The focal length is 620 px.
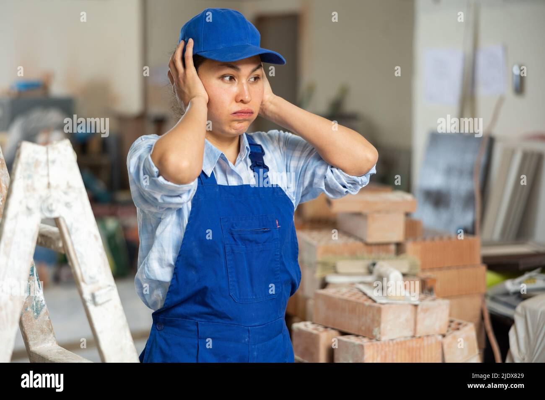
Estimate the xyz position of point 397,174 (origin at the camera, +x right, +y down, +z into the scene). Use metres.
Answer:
(1.28, -0.26, 6.33)

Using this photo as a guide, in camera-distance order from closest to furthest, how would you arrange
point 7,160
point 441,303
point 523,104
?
point 441,303, point 523,104, point 7,160

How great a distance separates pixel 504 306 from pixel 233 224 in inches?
77.1

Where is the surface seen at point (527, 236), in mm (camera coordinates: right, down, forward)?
(1985, 282, 4797)

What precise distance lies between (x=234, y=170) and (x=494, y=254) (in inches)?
88.9

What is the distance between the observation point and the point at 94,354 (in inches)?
167

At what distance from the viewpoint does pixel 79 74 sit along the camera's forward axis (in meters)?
7.92

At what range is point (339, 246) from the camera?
9.46ft

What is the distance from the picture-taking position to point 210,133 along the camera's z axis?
179 centimetres

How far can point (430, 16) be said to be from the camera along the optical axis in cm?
571

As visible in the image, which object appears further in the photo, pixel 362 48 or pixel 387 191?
pixel 362 48

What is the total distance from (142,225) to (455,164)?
383 centimetres

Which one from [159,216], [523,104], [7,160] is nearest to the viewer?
[159,216]

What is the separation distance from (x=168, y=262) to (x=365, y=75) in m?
5.86

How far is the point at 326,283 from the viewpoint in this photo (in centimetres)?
280

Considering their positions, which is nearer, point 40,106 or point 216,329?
point 216,329

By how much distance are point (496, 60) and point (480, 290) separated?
109 inches

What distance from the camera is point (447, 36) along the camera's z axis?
5.54 metres

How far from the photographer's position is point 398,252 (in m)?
3.03

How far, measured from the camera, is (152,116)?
24.9 feet

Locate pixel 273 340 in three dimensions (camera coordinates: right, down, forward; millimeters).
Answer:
(4, 398, 1740)

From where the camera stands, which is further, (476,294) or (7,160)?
(7,160)

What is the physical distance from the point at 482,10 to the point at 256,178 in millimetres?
4192
